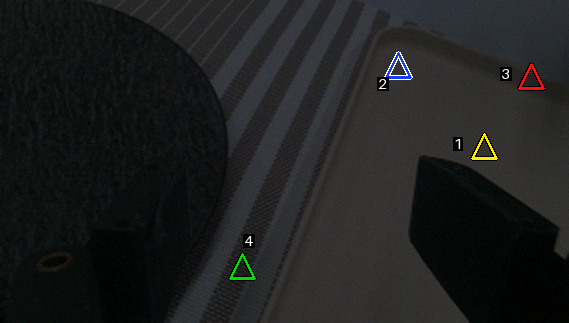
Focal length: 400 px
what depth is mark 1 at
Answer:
10.3 in
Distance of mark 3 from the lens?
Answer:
11.7 in
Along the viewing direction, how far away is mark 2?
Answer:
11.5 in
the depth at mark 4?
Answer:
7.2 in
